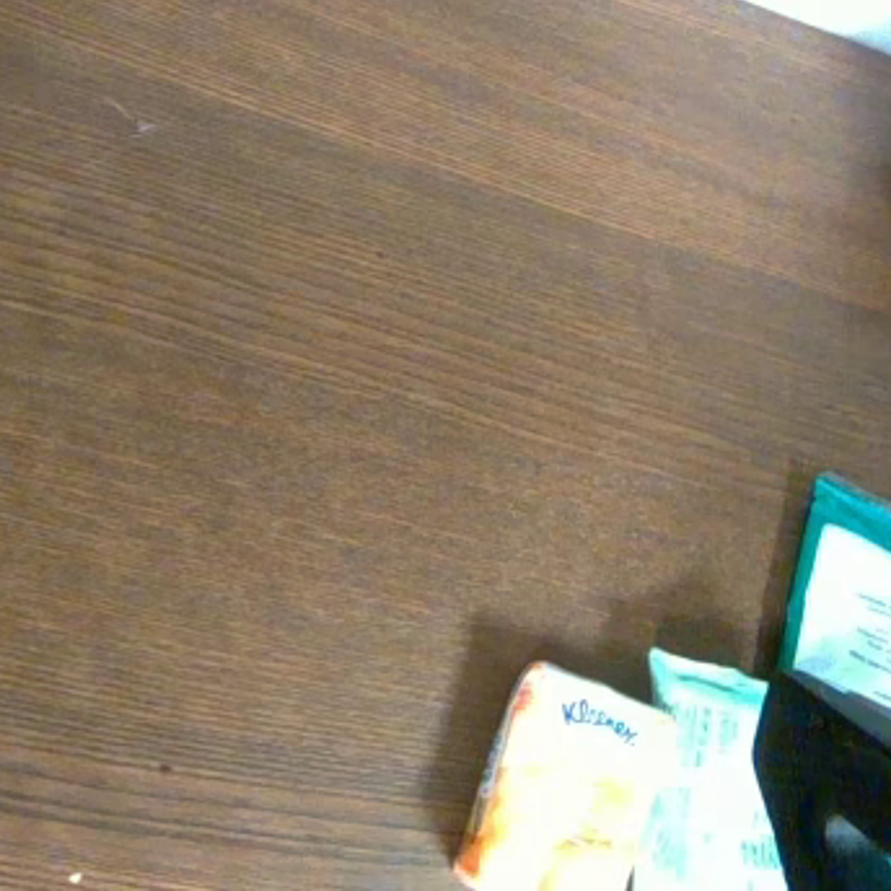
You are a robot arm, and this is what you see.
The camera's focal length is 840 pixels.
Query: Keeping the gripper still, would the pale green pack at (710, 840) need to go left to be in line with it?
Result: yes
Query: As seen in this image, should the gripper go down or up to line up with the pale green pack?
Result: down
